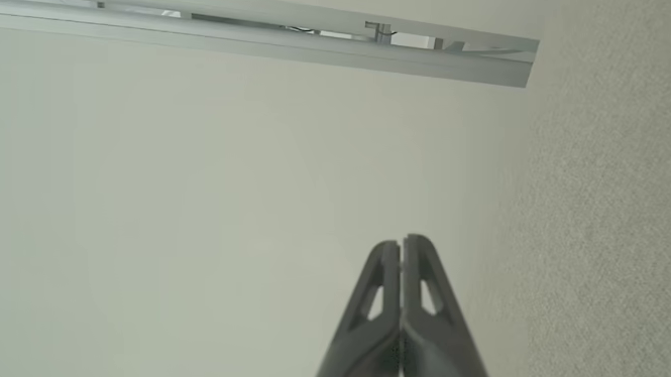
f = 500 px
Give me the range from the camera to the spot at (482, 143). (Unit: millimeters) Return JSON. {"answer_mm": 725}
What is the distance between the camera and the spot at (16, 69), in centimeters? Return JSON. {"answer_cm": 69.5}
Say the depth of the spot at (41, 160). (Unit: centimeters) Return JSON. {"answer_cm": 77.4}
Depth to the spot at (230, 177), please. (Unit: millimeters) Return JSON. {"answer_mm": 790}
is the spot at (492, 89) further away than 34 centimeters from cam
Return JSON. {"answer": true}
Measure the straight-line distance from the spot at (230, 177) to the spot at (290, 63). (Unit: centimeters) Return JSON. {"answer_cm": 21.2}
